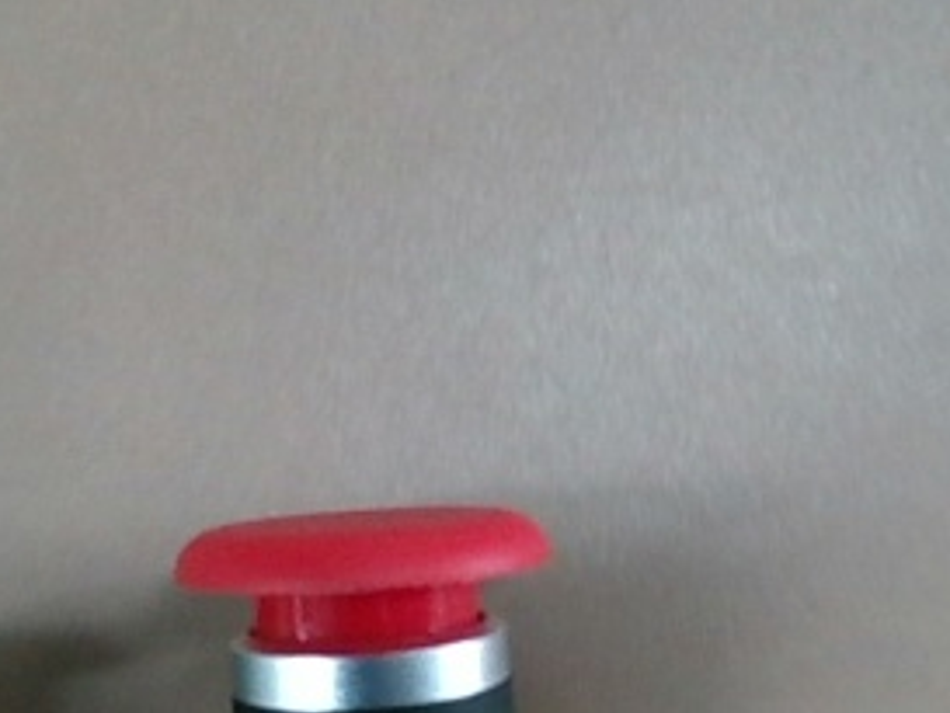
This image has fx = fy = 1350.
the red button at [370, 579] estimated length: 0.03 meters.
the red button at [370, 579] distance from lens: 0.14 meters.
